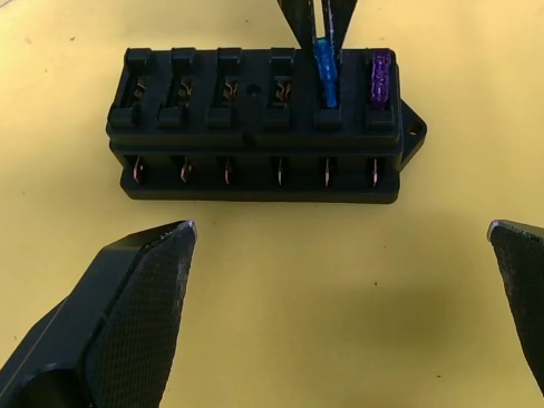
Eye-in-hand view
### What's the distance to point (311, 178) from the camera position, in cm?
Roughly 13.9 centimetres.

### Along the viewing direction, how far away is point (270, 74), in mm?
Point (270, 74) sits about 135 millimetres away.

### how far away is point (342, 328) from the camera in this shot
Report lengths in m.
Roughly 0.126 metres.

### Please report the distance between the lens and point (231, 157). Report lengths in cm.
13.6 centimetres from the camera.

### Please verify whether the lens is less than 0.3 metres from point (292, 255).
yes

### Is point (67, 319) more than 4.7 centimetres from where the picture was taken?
yes

